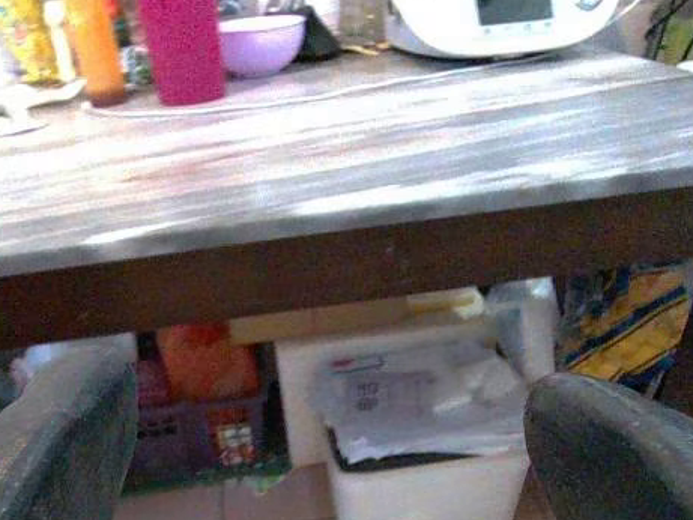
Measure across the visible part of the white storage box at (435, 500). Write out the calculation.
Actual span: about 29.4 cm
Opposite edges: (334, 495), (516, 505)
Apparent span = sqrt((516 - 334)^2 + (505 - 495)^2) = 182 px
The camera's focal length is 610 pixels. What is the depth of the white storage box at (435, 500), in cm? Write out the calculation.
Distance from the camera = focal length * actual span / apparent span = 610 * 29.4 / 182 = 98.5 cm
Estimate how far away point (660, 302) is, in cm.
84.6
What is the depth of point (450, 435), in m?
0.869
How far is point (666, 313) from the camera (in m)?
0.842
